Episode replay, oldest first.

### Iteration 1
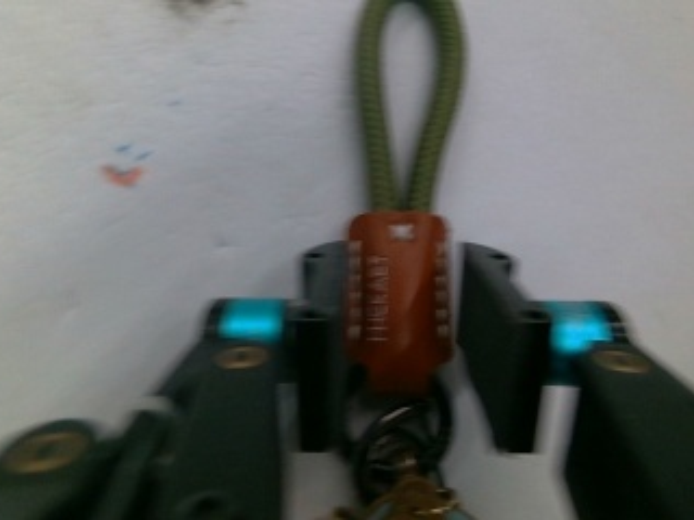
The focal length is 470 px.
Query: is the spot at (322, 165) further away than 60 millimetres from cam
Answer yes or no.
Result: yes
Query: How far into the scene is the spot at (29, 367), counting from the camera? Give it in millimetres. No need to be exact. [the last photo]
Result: Close to 108 millimetres.

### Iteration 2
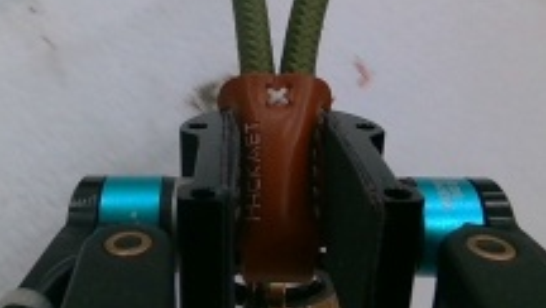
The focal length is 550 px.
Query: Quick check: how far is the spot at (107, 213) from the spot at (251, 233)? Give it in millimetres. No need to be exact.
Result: About 29 millimetres apart.
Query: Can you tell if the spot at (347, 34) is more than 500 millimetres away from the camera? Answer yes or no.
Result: no

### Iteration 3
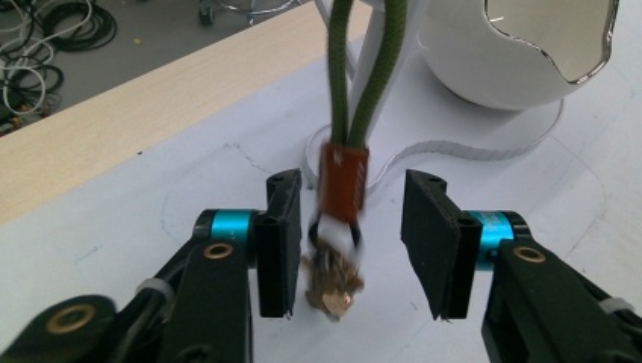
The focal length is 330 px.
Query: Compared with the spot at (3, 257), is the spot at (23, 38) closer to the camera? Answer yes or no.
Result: no
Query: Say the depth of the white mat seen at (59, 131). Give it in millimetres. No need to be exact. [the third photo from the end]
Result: I'd estimate 116 millimetres.
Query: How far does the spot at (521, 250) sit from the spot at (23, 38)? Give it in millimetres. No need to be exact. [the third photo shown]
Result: Around 1503 millimetres.
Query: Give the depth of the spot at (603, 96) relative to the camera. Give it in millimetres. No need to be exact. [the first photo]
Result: Maybe 128 millimetres.
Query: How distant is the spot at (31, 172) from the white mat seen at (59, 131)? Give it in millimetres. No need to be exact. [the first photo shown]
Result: roughly 12 millimetres
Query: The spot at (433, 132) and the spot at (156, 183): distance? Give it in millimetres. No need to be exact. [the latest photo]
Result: Looks like 203 millimetres.
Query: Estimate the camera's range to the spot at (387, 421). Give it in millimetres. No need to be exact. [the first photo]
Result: It's about 91 millimetres away.
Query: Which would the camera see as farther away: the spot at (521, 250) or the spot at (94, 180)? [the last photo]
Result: I'd go with the spot at (94, 180).
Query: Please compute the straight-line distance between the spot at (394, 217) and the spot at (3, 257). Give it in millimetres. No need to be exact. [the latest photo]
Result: Best guess: 244 millimetres.
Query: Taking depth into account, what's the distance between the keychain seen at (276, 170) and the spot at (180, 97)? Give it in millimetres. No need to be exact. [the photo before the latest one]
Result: Roughly 95 millimetres.
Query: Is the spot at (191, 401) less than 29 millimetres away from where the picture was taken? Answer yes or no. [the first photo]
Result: no
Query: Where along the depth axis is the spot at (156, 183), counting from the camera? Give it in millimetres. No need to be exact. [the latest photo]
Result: It's 224 millimetres away.
